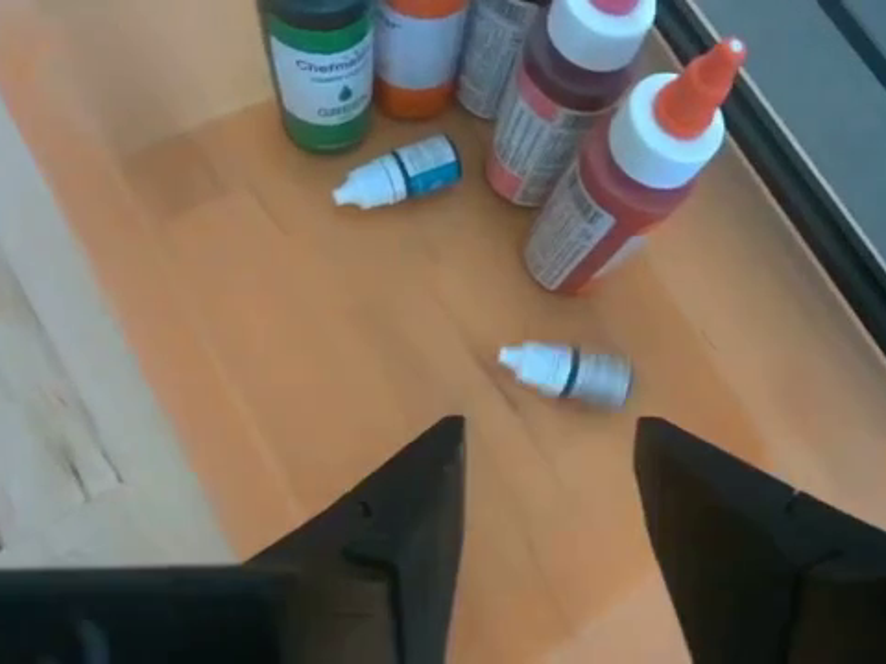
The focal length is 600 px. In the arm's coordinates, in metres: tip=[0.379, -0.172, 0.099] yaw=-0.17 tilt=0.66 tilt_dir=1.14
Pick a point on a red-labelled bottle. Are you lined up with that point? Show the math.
Red-labelled bottle: at (650, 148)
Going straight down, the gripper lands at: (460, 471)
Offset right in the image ≈ 0.033 m
Offset up in the image ≈ 0.076 m
Image right, in the arm's axes = (cos(yaw), sin(yaw)) = (cos(-0.17), sin(-0.17)) = (0.986, -0.169)
Image up, in the arm's axes = (-sin(yaw), cos(yaw)) = (0.169, 0.986)
Move = offset right × image right + offset up × image up = 0.033 × (0.986, -0.169) + 0.076 × (0.169, 0.986) = (0.045, 0.069) m
Target = tip + move = (0.379, -0.172) + (0.045, 0.069) = (0.424, -0.103) m
Length of the move = √(0.045² + 0.069²) = 0.082 m
Lined up (within 0.02 m)? 0.082 ≥ 0.02, so no
